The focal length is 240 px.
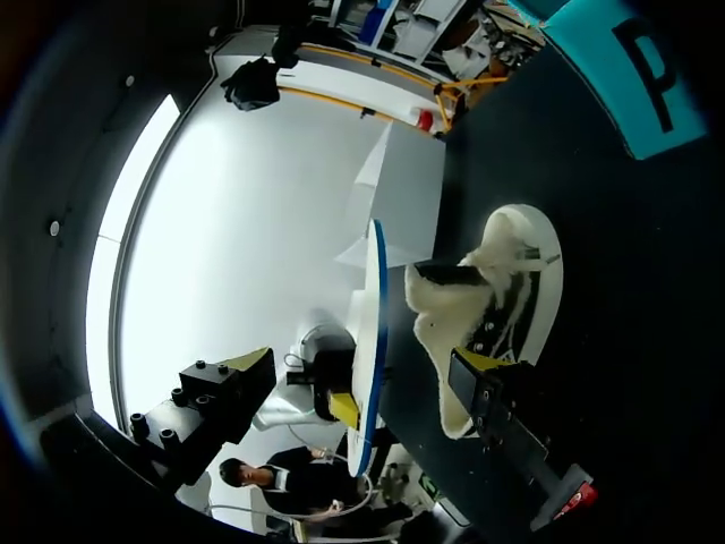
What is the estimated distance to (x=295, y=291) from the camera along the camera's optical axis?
1588 mm

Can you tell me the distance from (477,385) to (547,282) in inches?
5.96

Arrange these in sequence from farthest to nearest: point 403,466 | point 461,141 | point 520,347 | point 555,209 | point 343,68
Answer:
point 343,68 → point 403,466 → point 461,141 → point 555,209 → point 520,347

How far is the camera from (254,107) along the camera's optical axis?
112.0cm

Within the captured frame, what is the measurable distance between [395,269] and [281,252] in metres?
1.164

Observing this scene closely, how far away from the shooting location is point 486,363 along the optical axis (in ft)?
0.286

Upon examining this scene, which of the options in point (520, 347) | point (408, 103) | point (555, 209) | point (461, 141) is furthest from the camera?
point (408, 103)

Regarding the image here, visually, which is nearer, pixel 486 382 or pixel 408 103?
pixel 486 382

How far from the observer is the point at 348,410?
0.187m

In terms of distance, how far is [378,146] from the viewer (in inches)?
21.88

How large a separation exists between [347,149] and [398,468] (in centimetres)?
256.7

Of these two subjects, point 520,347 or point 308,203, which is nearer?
point 520,347

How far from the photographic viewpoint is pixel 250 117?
1.554m

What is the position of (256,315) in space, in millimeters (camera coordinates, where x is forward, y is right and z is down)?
(1509, -742, 319)

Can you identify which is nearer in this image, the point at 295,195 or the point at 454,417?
the point at 454,417

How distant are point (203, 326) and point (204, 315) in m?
0.085

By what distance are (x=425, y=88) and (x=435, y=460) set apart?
98.04 inches

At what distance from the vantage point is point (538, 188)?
22.1cm

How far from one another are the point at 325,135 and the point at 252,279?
123.6cm

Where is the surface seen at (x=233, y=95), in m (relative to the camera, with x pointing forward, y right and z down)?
(1.044, -0.824, -1.094)

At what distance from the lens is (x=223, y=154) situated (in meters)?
1.496

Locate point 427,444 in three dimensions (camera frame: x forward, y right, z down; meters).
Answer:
(0.286, 0.097, 0.270)

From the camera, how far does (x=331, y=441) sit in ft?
5.186
